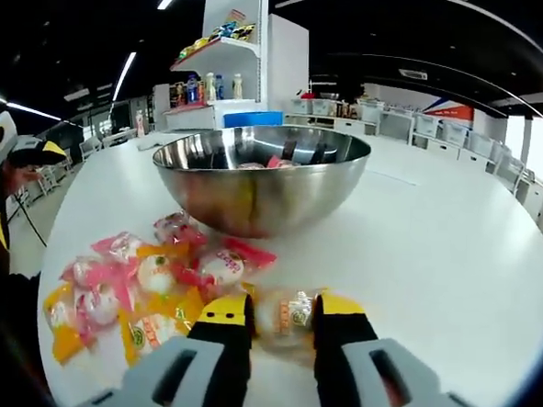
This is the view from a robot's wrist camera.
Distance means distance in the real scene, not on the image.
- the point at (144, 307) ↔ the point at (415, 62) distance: 245.1 in
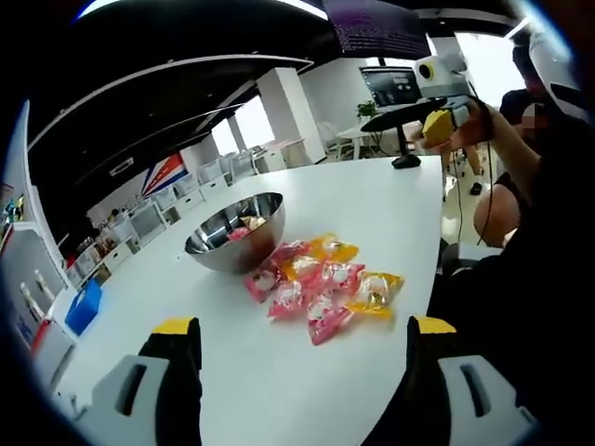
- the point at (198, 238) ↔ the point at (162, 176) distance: 313.0 in
